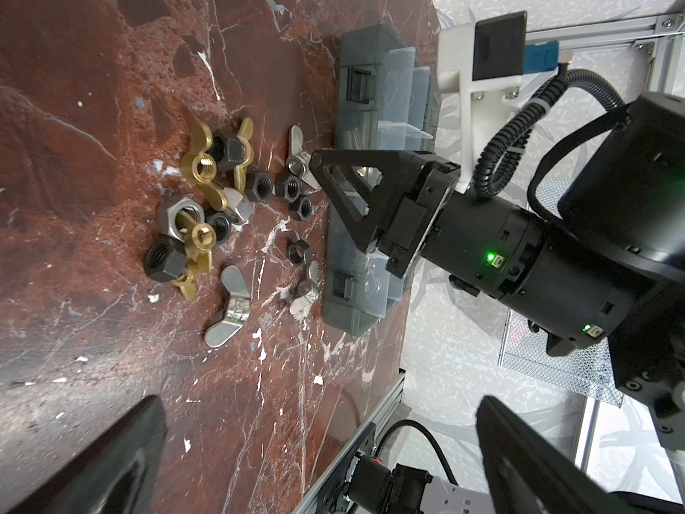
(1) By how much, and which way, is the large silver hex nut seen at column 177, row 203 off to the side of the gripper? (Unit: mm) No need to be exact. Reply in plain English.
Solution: With respect to the gripper tips, the lateral displacement of the large silver hex nut seen at column 177, row 203 is 82 millimeters left.
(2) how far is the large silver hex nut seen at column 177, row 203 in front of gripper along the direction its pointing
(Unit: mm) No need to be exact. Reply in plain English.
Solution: Moving straight along its axis, the tool tip reaches the level of the large silver hex nut seen at column 177, row 203 after 101 millimeters.
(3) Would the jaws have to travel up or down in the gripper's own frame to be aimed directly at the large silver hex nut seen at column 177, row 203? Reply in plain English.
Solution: To aim directly at the large silver hex nut seen at column 177, row 203, the end effector must shift, in its own frame, up.
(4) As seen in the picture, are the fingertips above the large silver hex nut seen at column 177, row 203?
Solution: No.
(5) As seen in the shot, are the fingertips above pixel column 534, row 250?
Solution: No.
